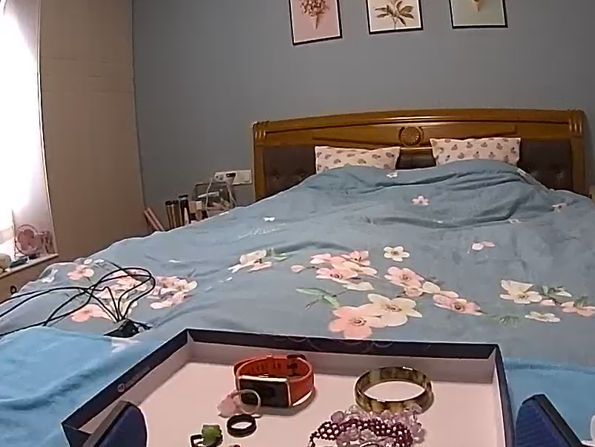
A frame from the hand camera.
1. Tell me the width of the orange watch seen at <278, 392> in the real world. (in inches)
It's about 2.5 inches across.
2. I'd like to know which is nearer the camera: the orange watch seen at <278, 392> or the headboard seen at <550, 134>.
That would be the orange watch.
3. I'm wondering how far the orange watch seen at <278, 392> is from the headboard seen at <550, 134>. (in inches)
Around 85.3 inches, point to point.
